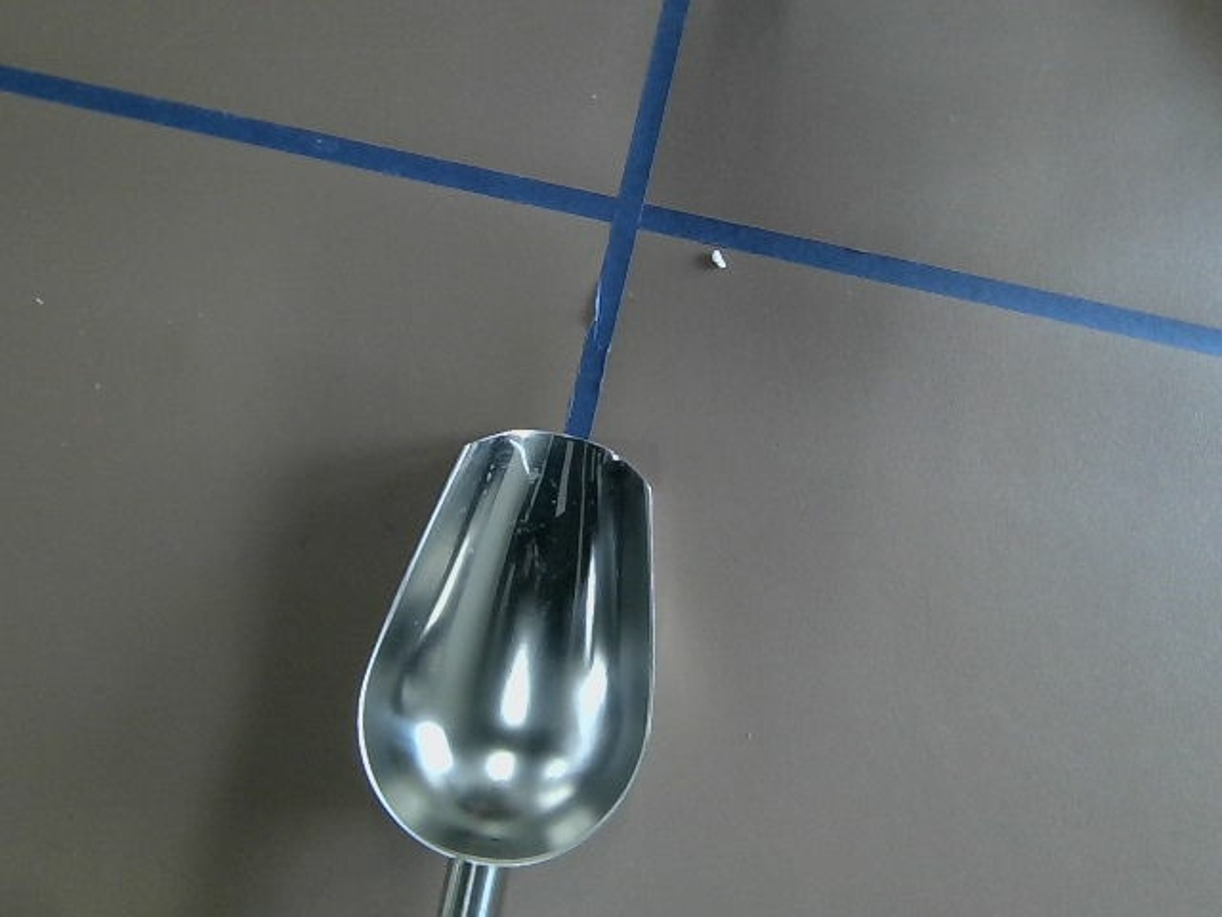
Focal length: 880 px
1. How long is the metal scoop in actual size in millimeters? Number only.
151
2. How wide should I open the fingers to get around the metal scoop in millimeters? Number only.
95
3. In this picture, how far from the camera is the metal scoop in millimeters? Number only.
315
